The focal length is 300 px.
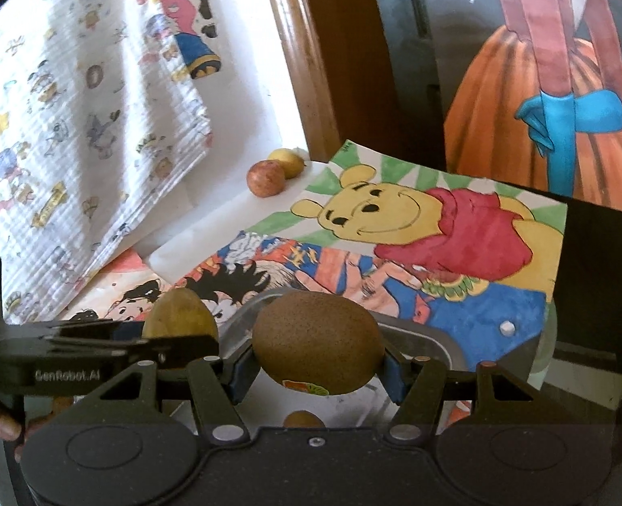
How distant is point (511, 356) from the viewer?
0.16 metres

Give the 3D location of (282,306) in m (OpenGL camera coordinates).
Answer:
(-0.012, -0.022, -0.124)

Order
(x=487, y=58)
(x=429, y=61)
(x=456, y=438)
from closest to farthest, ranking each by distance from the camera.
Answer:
(x=456, y=438)
(x=487, y=58)
(x=429, y=61)

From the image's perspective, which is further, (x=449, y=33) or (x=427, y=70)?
(x=427, y=70)

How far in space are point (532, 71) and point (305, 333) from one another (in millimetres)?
623

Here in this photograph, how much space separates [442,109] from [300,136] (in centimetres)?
30.7

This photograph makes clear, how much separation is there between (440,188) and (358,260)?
0.20 meters

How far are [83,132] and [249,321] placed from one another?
340 mm

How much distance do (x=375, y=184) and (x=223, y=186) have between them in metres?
0.27

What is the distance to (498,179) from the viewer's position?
0.56 m

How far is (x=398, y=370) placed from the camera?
98 mm

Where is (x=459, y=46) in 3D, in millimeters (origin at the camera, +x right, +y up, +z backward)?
(285, 409, -437)

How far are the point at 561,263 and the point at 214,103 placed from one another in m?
0.83

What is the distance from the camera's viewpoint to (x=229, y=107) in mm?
484

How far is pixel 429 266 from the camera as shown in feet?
0.90

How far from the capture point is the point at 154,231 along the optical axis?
45.2cm

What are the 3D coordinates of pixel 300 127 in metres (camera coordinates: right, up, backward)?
(-0.021, 0.235, -0.535)

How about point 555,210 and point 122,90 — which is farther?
point 122,90

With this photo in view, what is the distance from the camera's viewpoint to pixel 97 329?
0.585 feet

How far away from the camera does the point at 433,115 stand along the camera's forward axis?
567 mm

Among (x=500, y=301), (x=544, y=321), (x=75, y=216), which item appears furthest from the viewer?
(x=75, y=216)

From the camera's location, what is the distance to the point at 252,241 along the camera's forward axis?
38.8 cm

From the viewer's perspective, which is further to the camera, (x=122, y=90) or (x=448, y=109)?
(x=448, y=109)
